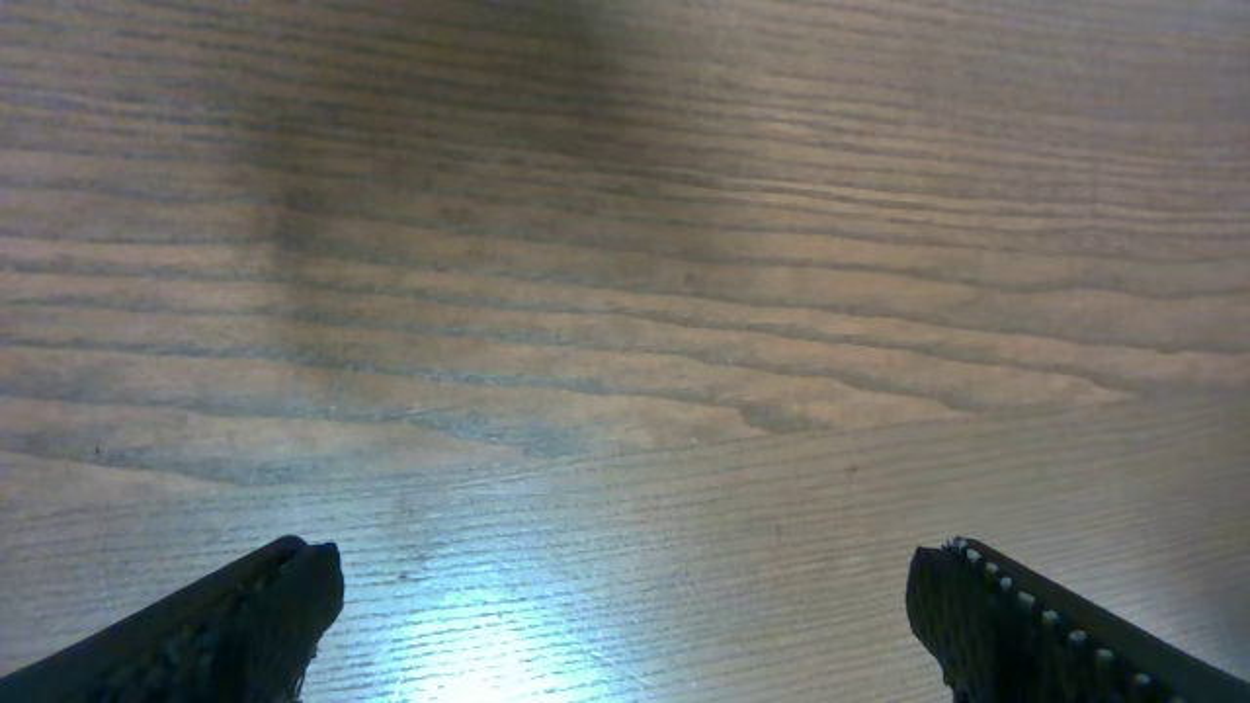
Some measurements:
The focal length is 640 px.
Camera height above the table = 20.6 cm.
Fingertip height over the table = 11.6 cm.
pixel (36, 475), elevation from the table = 0.0 cm.
